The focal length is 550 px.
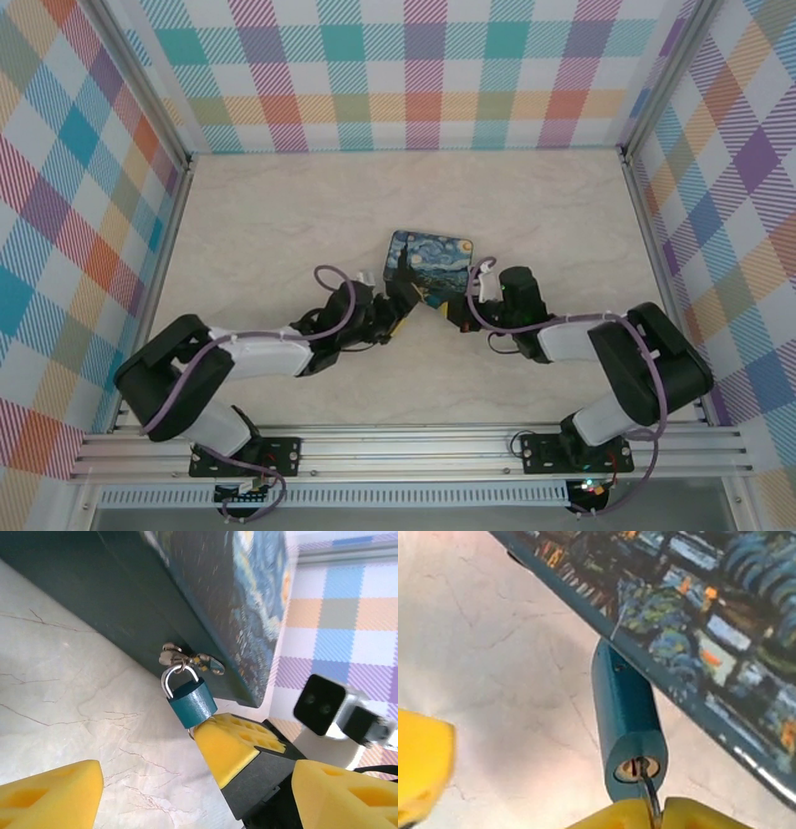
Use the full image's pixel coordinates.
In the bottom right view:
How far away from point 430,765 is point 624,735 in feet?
0.275

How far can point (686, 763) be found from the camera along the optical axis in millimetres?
156

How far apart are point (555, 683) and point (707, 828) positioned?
0.138 meters

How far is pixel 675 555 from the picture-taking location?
6.8 cm

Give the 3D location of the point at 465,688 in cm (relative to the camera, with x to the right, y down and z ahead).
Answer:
(-6.2, 0.3, 26.7)

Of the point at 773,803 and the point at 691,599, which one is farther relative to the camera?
the point at 773,803

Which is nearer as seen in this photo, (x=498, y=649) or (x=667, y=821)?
(x=667, y=821)

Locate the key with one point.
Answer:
(649, 786)

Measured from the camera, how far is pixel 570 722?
20.0cm

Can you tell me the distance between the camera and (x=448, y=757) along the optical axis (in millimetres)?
157

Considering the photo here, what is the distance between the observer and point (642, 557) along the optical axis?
0.236ft

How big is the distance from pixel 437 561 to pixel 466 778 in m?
0.148

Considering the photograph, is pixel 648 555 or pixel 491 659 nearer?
pixel 648 555

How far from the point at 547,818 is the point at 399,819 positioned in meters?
0.050

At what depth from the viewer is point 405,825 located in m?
0.175

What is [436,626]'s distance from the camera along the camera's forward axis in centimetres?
31.0

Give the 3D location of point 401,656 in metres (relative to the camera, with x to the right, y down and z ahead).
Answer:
(-0.116, -0.015, 0.337)

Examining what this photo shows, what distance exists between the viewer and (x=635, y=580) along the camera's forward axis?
7.2 centimetres
